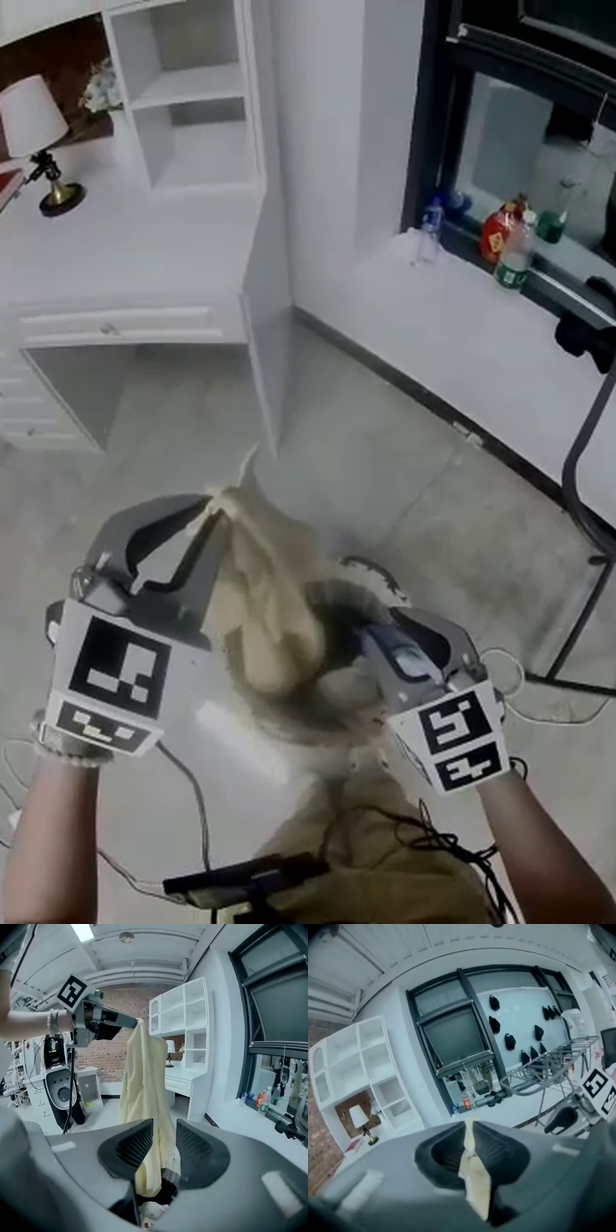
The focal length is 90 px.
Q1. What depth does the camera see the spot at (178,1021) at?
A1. 119.3 cm

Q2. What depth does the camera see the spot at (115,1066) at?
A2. 180.0 cm

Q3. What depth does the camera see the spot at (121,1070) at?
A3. 182.6 cm

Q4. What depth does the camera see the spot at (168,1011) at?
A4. 109.3 cm

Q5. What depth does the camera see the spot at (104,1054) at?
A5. 172.1 cm

